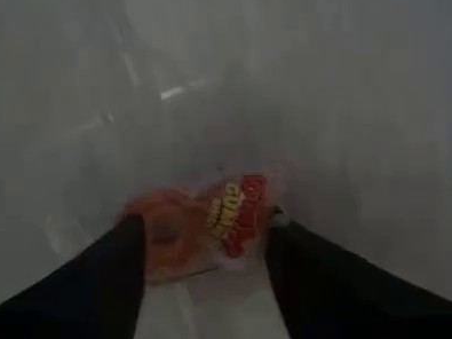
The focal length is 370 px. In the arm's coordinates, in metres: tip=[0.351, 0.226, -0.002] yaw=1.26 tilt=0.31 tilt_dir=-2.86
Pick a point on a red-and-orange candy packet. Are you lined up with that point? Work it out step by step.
Red-and-orange candy packet: pixel (204, 227)
Where the gripper would land: (208, 228)
Gap right in the picture ~ 0.000 m
Gap up in the picture ~ 0.003 m
Picture right, in the arm's axes = (cos(yaw), sin(yaw)) = (cos(1.26), sin(1.26)) = (0.306, 0.952)
Picture up, in the arm's axes = (-sin(yaw), cos(yaw)) = (-0.952, 0.306)
Move = gap right * picture right + gap up * picture up = 0.000 * (0.306, 0.952) + 0.003 * (-0.952, 0.306) = (-0.003, 0.001) m
Goal = tip + move = (0.351, 0.226) + (-0.003, 0.001) = (0.348, 0.227) m
Distance to move = sqrt((-0.003)**2 + 0.001**2) = 0.003 m
Lined up (within 0.02 m)? 0.003 < 0.02, so yes
